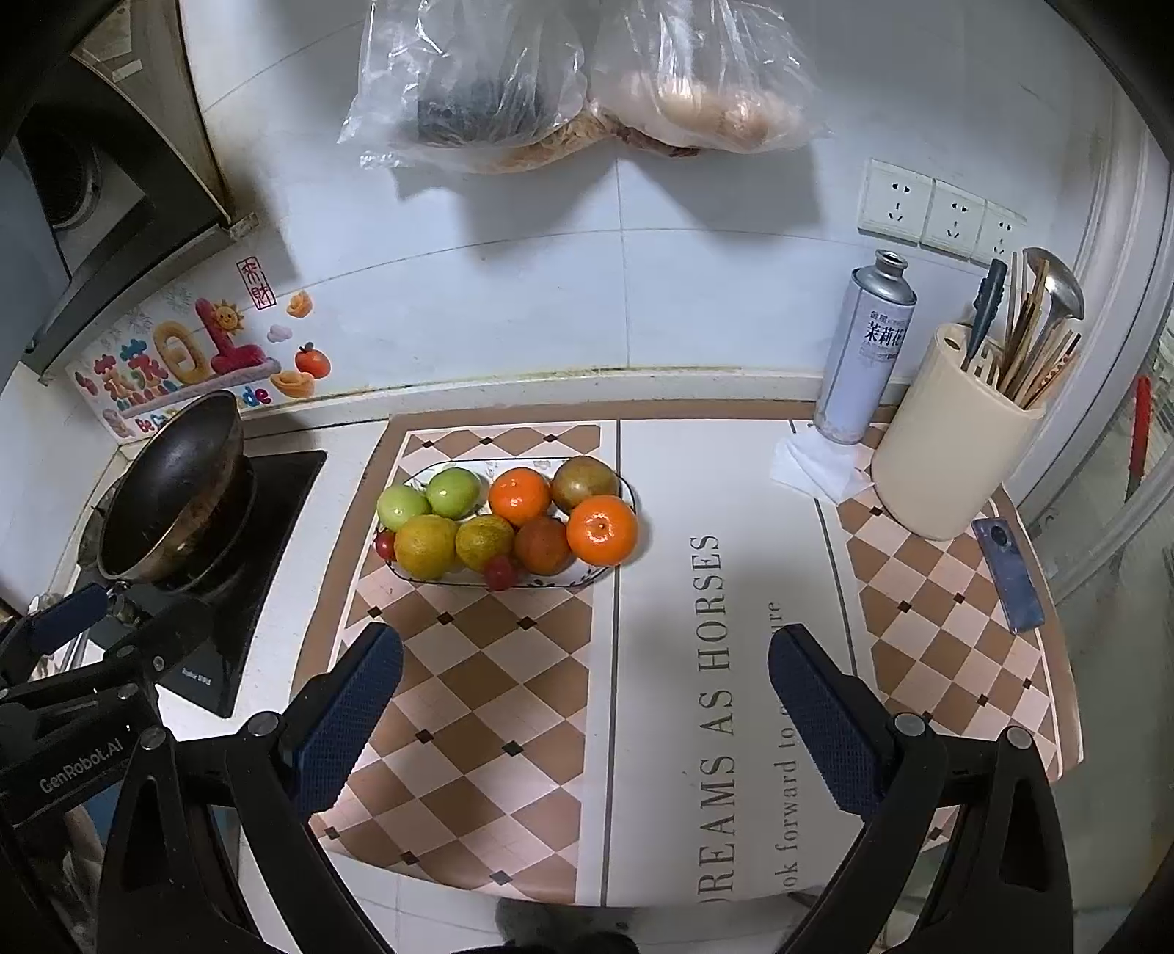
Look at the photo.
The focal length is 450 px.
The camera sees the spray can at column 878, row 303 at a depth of 355 millimeters.
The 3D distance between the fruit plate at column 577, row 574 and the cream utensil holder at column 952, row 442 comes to 392 millimeters.
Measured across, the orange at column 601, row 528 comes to 61 millimeters.
